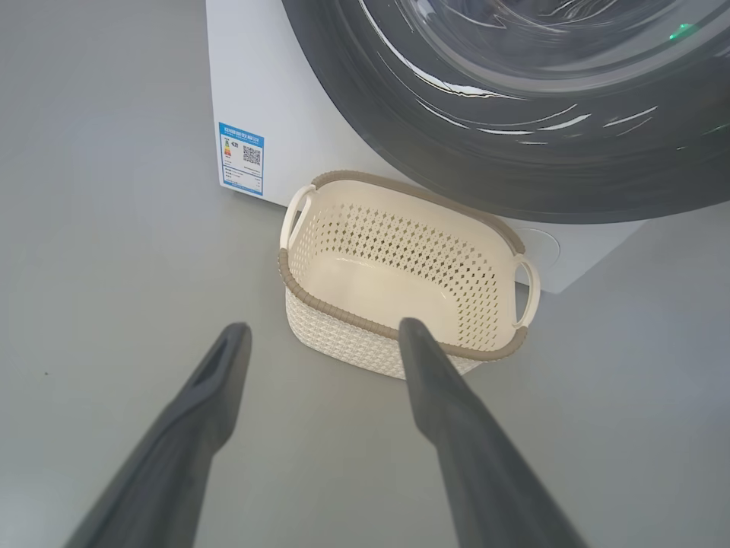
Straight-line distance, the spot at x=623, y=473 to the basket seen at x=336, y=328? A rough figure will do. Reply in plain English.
About 40 cm apart.

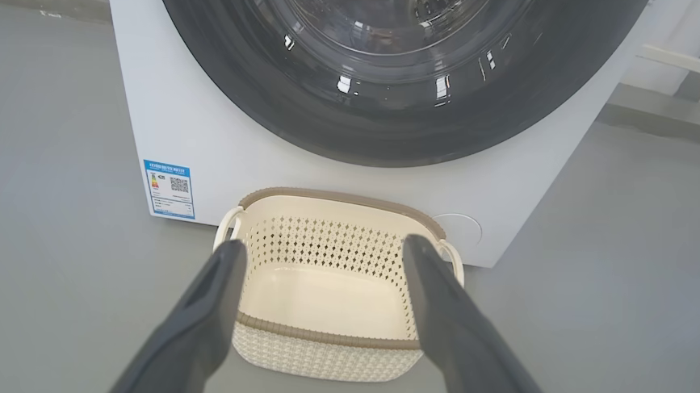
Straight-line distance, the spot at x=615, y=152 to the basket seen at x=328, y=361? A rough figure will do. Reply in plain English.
About 108 cm apart.

